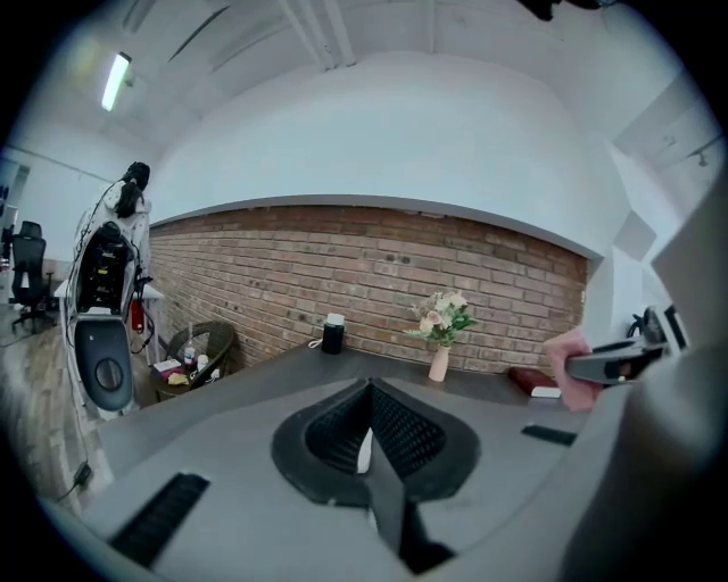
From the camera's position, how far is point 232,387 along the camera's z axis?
311mm

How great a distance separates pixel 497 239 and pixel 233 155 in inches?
69.02

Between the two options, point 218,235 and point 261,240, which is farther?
point 218,235

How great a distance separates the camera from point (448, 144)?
22.88 inches

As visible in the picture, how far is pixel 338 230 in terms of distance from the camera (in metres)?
0.812

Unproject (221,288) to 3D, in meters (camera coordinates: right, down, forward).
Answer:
(-0.987, -0.027, 0.971)

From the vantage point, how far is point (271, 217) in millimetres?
903

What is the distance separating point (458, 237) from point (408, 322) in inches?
17.64

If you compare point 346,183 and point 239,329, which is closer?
point 346,183

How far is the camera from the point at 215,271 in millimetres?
993

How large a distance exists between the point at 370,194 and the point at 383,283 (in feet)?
1.258

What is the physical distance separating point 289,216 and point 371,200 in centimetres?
49.4

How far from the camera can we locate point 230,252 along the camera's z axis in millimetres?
966

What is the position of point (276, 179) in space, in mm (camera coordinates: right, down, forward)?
(-468, -598, 750)

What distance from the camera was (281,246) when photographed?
2.879 feet

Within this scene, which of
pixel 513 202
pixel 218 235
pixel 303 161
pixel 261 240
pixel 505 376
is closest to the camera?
pixel 513 202

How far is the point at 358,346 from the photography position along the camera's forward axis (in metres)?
0.772
